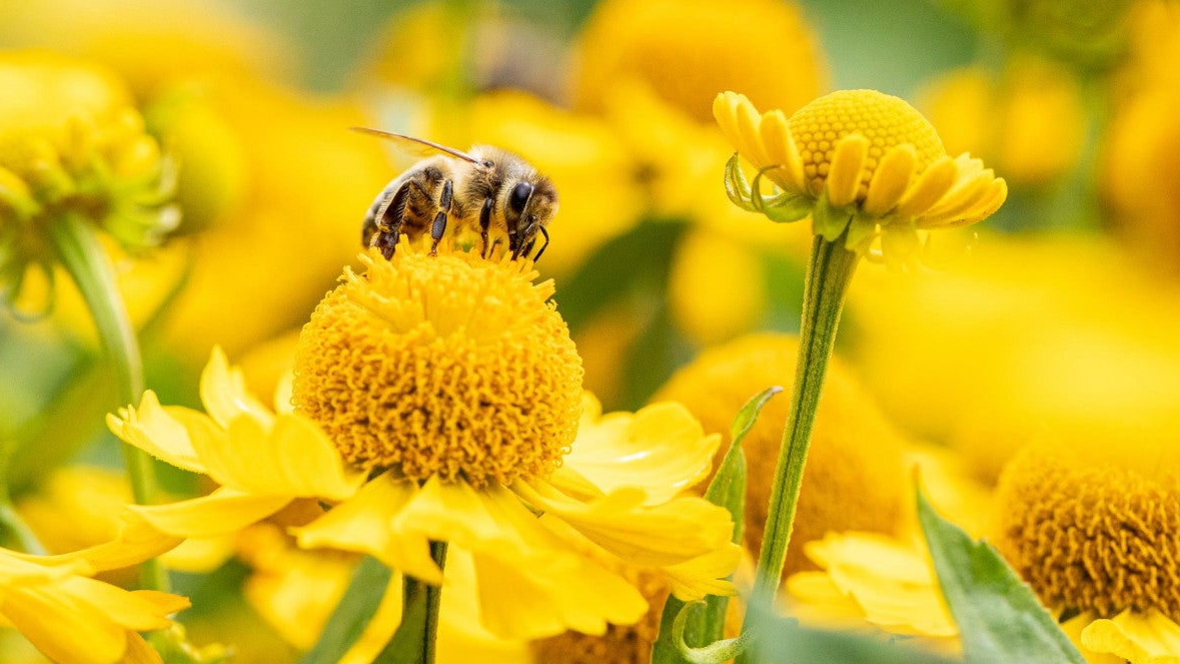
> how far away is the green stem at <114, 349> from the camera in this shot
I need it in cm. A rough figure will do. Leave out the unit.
19
